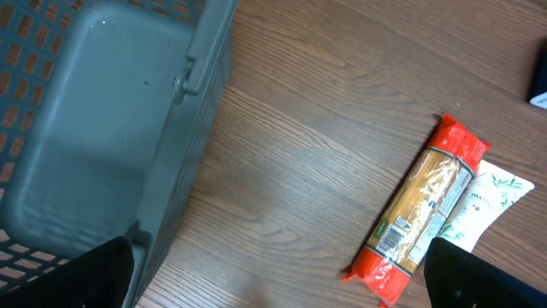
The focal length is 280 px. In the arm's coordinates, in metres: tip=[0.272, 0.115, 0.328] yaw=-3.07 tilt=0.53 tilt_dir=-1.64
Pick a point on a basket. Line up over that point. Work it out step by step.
Basket: pixel (114, 64)
Spot straight below the gripper: (257, 191)
Error right in the picture ≈ -0.216 m
Error up in the picture ≈ 0.189 m
Picture right, in the arm's axes = (cos(yaw), sin(yaw)) = (cos(-3.07), sin(-3.07)) = (-0.997, -0.072)
Picture up, in the arm's axes = (-sin(yaw), cos(yaw)) = (0.072, -0.997)
Move = error right · picture right + error up · picture up = -0.216 · (-0.997, -0.072) + 0.189 · (0.072, -0.997) = (0.229, -0.173) m
New position = tip + move = (0.272, 0.115) + (0.229, -0.173) = (0.501, -0.058) m
Distance to move = √(0.229² + (-0.173)²) = 0.287 m
Already lined up (within 0.02 m)? 0.287 ≥ 0.02, so no
